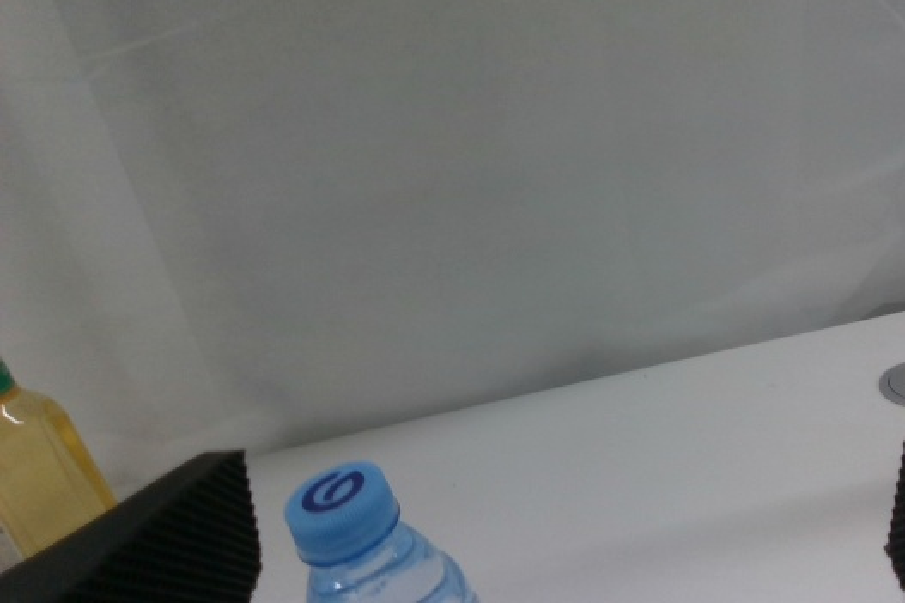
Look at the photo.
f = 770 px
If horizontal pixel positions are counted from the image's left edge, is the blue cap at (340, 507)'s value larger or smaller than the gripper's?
smaller
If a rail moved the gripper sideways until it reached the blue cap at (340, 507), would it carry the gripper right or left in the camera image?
left
